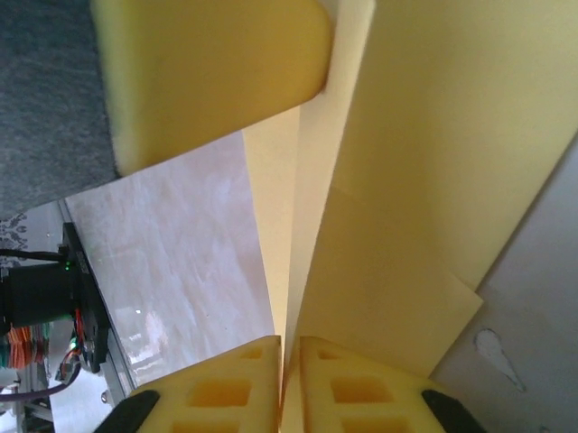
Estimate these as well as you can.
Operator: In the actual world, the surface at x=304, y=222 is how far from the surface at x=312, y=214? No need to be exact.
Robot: 5 millimetres
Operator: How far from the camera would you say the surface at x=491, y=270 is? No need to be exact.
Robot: 69 millimetres
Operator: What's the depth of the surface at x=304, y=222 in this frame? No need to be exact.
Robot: 105 millimetres
